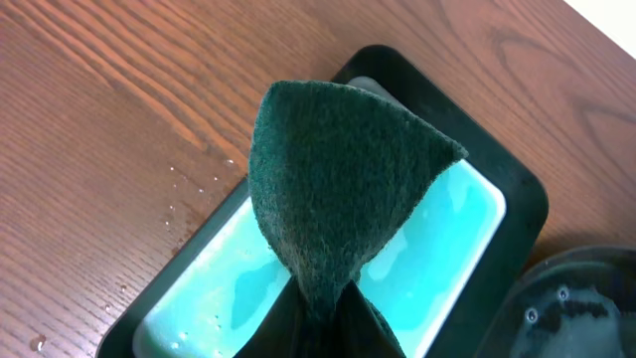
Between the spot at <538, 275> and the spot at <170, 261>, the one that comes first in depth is the spot at <170, 261>.
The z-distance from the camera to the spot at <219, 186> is 22.8 cm.
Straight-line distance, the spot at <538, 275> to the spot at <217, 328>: 25.2 cm.
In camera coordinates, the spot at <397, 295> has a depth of 24.0 cm.
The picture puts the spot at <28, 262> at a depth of 19.4 cm.
